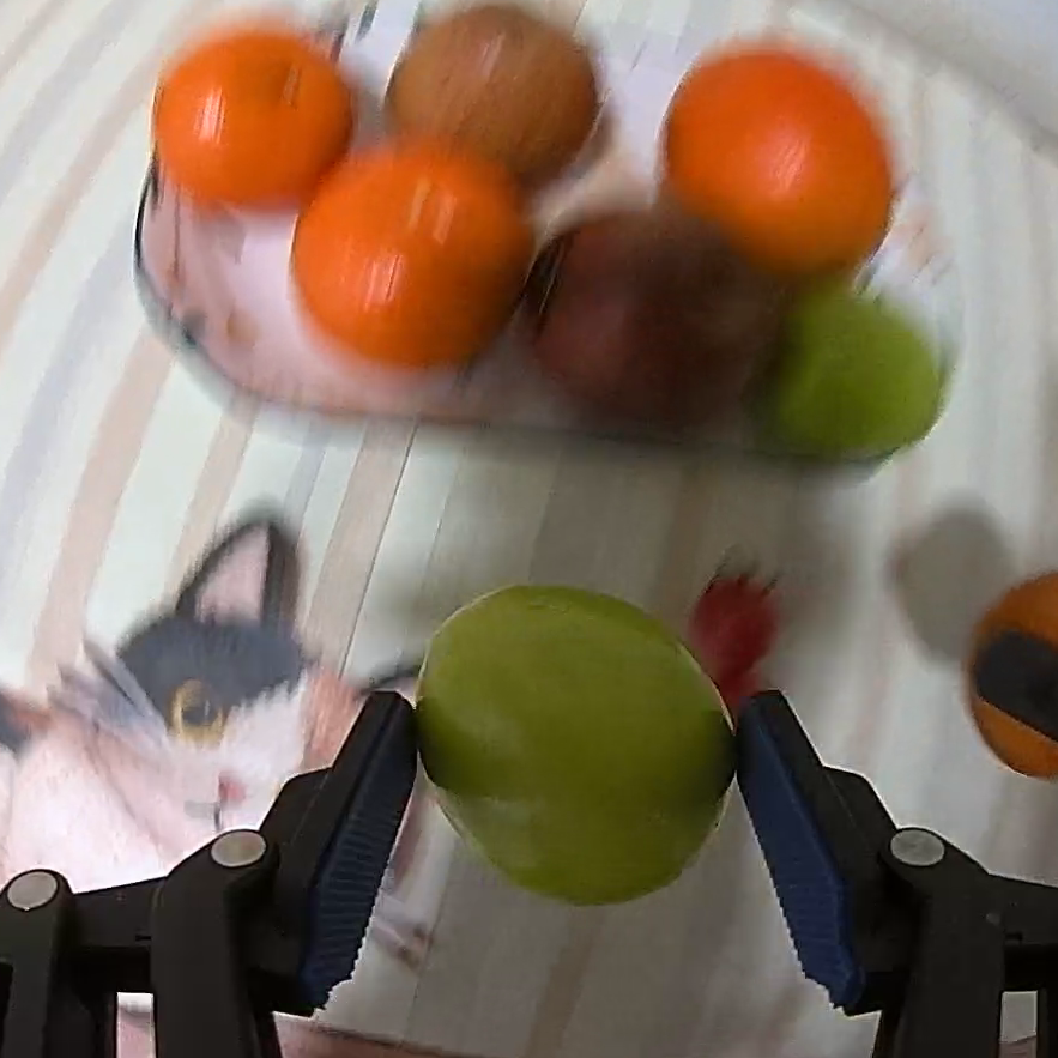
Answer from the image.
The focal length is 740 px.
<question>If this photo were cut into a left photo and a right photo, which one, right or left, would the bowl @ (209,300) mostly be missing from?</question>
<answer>right</answer>
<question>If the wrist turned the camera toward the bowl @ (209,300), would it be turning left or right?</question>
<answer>left</answer>
